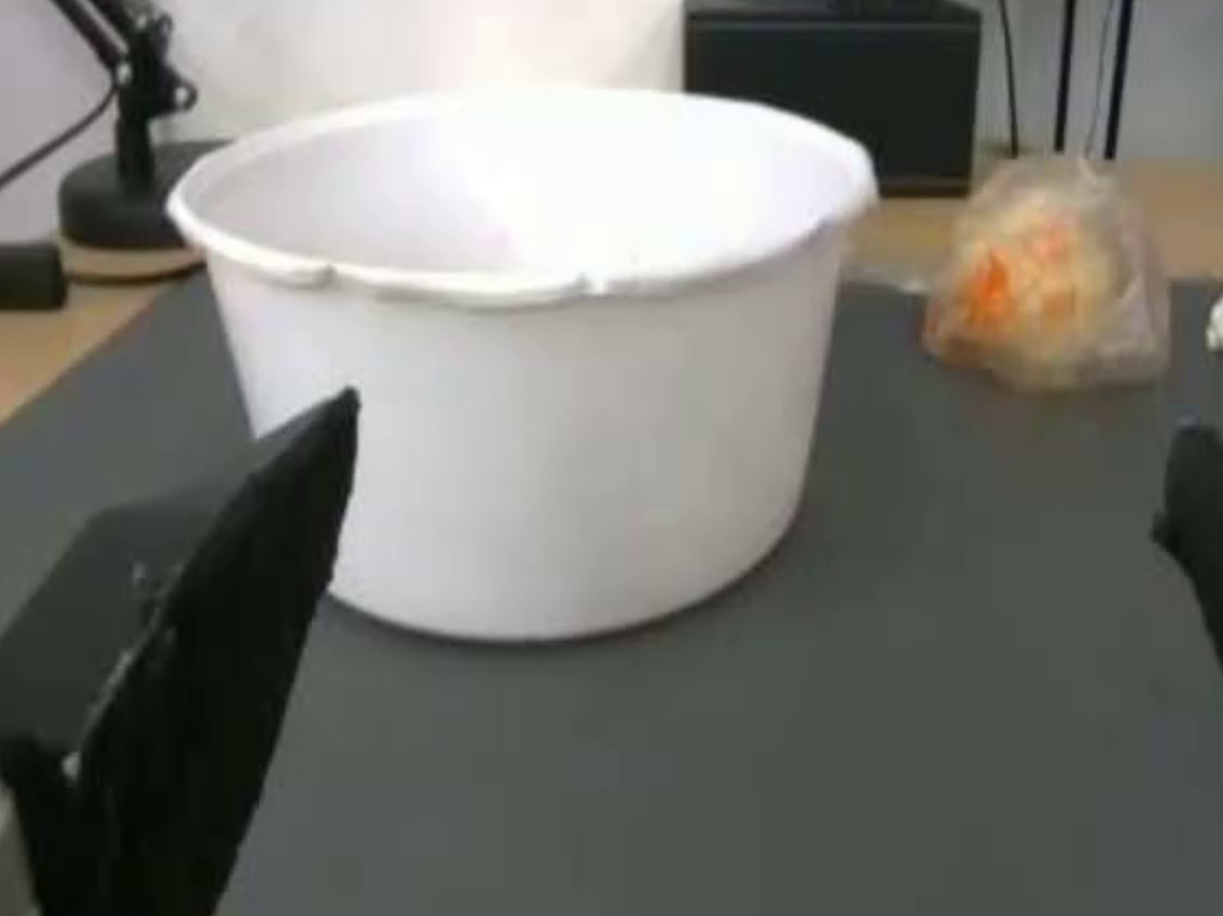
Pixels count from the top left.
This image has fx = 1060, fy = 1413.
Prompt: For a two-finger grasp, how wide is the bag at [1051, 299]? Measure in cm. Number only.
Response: 9.1

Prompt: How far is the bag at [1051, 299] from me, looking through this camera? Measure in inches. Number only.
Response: 17.4

